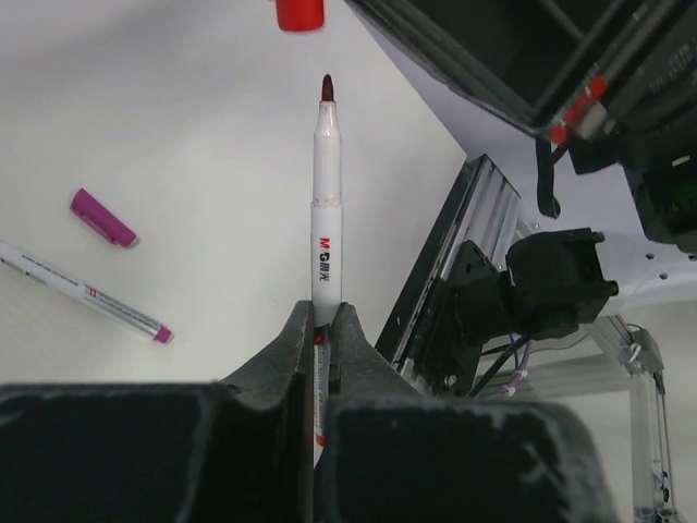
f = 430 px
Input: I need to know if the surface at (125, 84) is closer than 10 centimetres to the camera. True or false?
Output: false
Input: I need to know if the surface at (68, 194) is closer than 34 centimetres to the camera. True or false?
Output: true
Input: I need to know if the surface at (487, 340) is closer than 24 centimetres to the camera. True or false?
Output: false
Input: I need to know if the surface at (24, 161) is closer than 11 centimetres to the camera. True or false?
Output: false
